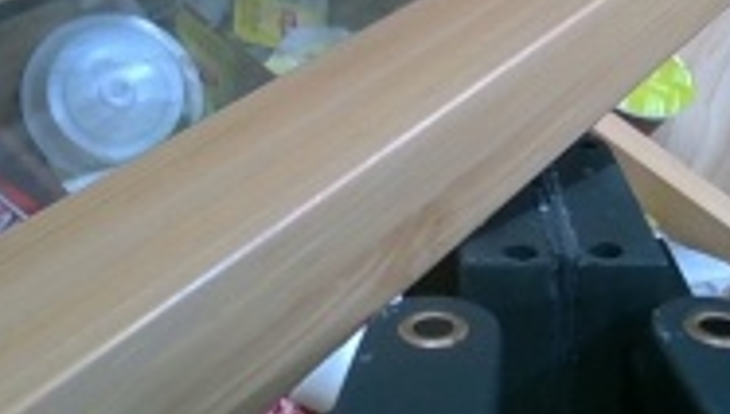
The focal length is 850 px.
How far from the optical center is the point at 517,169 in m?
0.09

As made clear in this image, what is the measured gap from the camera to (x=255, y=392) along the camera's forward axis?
3.02 inches

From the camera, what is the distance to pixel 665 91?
34.5 centimetres

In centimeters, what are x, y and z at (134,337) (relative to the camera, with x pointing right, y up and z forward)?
(-1.7, -1.0, 6.6)

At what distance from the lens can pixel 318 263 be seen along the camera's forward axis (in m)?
0.08

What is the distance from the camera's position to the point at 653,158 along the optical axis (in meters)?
0.26

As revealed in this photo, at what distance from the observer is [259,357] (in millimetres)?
75

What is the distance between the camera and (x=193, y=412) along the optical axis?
7.3cm

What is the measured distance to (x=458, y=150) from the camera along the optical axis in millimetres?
84

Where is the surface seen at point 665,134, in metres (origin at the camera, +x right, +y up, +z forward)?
(0.139, 0.033, 0.381)

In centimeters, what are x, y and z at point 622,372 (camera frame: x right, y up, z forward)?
(2.5, -1.6, 8.1)

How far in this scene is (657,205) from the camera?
0.850 feet
